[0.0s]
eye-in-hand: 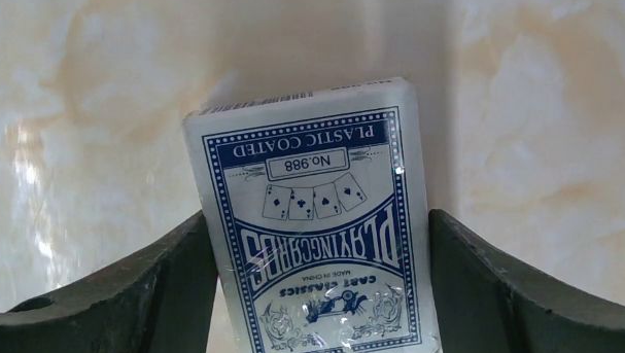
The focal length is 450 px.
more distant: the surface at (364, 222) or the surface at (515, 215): surface at (515, 215)
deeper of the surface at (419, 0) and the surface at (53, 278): surface at (53, 278)
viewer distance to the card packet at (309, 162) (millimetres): 120
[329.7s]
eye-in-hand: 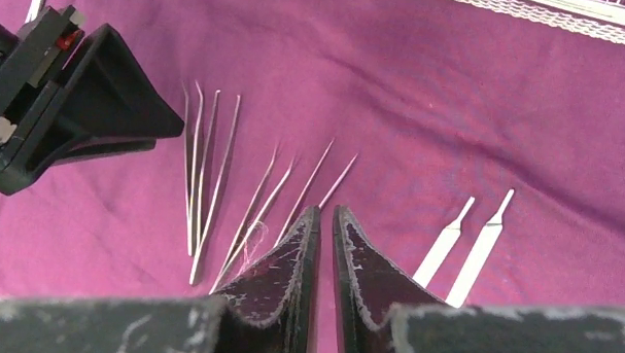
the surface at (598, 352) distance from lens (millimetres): 31
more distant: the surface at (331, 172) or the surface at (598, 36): surface at (331, 172)
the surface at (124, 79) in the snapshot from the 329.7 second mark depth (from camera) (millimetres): 251
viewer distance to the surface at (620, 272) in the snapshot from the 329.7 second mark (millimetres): 224
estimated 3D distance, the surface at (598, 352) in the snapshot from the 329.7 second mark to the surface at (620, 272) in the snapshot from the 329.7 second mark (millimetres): 241
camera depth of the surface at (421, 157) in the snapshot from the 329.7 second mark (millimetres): 255
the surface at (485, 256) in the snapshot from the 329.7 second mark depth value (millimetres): 248
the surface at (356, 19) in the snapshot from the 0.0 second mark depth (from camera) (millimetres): 133
